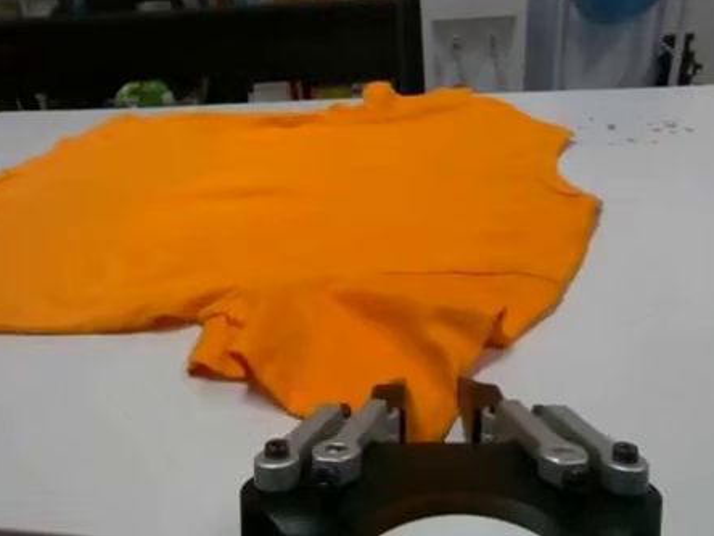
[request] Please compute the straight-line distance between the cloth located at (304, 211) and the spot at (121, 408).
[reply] 19.6 cm
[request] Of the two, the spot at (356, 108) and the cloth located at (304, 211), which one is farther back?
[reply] The spot at (356, 108)
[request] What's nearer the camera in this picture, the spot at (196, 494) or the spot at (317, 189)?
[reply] The spot at (196, 494)
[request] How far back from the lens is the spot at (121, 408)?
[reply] 24.4 cm
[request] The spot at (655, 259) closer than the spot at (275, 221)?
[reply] Yes
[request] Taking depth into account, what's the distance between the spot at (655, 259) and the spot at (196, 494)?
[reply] 26.4 cm
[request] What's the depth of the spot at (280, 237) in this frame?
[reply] 36.2 cm
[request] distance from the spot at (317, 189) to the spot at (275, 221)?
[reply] 6.4 cm
